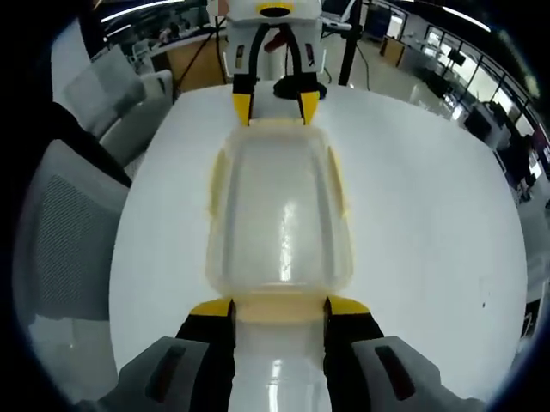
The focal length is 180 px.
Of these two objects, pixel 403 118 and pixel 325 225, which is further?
pixel 403 118

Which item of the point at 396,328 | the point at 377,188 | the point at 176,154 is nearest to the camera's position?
the point at 396,328

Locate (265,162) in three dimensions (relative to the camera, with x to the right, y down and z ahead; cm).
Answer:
(-1.4, -5.6, 20.1)

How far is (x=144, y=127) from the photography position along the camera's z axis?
0.676m

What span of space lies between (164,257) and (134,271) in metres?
0.054

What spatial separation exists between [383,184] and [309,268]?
15.7 centimetres

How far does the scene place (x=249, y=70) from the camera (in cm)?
14.5

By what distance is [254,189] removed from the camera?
7.40 inches

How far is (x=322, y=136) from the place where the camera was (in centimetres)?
24.0

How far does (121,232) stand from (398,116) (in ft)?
1.801

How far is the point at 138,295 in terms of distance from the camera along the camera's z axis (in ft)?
0.502

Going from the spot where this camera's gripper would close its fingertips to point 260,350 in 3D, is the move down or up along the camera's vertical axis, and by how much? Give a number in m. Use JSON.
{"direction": "down", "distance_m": 0.080}

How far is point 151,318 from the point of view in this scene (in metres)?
0.144

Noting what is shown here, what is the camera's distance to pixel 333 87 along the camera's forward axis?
1.067 feet

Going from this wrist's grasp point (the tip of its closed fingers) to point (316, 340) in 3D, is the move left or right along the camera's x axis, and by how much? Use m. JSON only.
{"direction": "right", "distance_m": 0.026}

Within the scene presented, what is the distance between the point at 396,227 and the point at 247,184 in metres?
0.184

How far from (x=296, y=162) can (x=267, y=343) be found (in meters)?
0.196

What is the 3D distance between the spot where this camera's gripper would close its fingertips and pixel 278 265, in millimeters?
28

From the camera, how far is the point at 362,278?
0.548 ft

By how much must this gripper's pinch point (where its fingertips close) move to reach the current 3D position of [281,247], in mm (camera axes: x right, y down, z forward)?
(-8, -23, 34)

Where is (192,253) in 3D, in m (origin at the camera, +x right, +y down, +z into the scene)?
(-0.091, 0.045, 0.177)

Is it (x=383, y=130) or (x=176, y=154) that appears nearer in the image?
(x=176, y=154)

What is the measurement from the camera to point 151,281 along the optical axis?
0.162 m

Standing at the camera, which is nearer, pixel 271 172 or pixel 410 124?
pixel 271 172

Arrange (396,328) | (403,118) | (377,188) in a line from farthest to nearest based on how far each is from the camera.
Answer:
1. (403,118)
2. (377,188)
3. (396,328)

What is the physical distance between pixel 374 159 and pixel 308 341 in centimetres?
24.9

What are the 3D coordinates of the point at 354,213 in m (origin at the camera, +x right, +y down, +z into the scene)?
(0.088, 0.001, 0.197)
